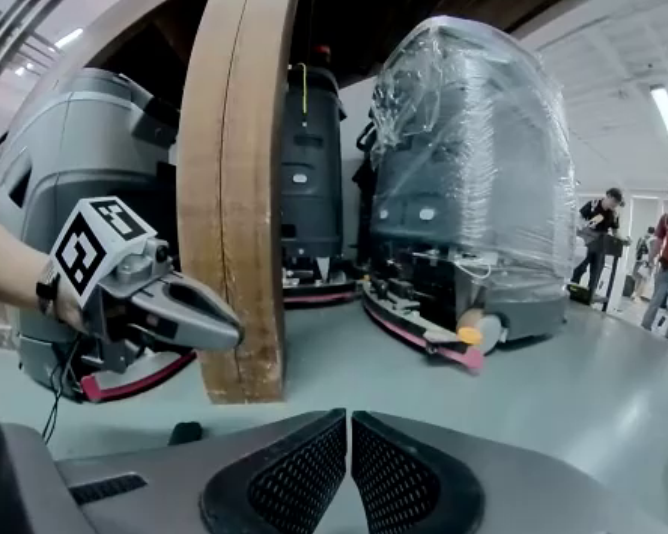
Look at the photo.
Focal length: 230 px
what is the distance from camera to point column 352, row 282 minus the distance to point column 431, row 336
(in cm)
52.1
checking depth order, point column 321, row 169 or point column 465, row 346 nearer the camera?
point column 465, row 346
Which one's further back, point column 209, row 124 or point column 428, row 366?
point column 428, row 366
